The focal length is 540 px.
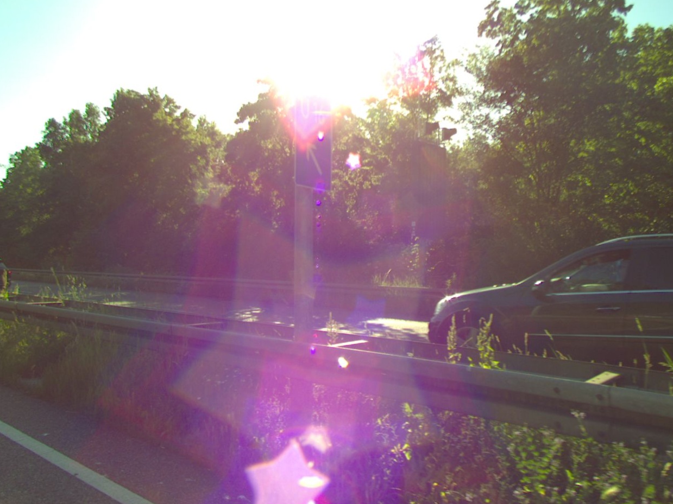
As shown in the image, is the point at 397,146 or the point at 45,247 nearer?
the point at 397,146

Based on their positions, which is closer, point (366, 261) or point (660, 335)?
point (660, 335)

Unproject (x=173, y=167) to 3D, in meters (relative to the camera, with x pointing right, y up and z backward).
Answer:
(-10.25, 5.11, -33.39)

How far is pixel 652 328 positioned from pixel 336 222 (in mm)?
16908

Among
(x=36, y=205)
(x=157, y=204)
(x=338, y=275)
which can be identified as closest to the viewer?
(x=338, y=275)

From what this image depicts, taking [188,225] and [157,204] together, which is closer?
[188,225]

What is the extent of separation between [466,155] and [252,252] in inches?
458

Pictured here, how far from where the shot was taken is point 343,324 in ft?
43.6

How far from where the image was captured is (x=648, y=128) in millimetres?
17343

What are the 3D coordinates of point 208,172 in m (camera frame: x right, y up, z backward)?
(-8.55, 5.16, -35.53)

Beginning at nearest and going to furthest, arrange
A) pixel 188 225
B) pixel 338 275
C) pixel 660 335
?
pixel 660 335, pixel 338 275, pixel 188 225

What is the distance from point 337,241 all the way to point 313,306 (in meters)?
5.02

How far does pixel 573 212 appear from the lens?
19454mm

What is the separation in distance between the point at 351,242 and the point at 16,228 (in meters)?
64.1

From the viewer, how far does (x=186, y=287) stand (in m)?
23.1

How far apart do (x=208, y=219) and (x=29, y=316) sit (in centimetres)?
1842

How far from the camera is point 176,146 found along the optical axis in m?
33.9

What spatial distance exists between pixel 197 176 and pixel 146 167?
3234mm

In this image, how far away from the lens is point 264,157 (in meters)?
23.2

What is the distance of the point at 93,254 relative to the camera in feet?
131

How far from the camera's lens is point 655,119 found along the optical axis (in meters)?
15.8

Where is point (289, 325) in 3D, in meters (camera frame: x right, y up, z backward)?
(-1.12, -1.67, -12.75)

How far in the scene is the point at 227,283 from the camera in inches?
850
